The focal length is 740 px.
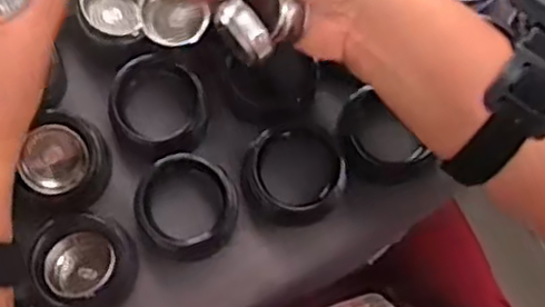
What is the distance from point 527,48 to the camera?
0.40 metres

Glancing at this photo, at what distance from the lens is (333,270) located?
536mm

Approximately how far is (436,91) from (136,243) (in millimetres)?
215

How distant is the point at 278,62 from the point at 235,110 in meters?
0.04

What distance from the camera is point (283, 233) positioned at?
0.49 meters

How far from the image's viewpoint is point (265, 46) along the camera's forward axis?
0.42 metres

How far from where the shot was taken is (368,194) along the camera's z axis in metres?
0.52

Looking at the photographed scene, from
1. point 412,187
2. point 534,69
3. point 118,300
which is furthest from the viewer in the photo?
point 412,187

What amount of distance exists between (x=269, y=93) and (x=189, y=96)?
55 millimetres

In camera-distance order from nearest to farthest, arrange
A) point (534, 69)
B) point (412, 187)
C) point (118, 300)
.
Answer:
point (534, 69) < point (118, 300) < point (412, 187)

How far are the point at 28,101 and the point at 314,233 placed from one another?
21.5 centimetres

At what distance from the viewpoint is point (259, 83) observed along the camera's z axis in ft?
1.68

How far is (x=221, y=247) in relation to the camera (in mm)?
486

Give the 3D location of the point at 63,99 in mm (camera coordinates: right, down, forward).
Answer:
(-143, -37, 499)

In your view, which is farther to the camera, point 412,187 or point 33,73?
point 412,187

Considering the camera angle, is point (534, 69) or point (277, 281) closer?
point (534, 69)

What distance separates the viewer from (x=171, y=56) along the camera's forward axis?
50.1cm

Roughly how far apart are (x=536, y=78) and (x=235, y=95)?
0.21 metres

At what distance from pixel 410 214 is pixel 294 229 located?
0.341 feet

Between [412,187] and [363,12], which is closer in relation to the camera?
[363,12]

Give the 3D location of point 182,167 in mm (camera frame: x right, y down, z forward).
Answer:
(-58, 9, 476)

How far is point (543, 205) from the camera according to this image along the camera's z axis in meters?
0.41

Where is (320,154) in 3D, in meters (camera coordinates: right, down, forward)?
(0.032, 0.000, 0.503)
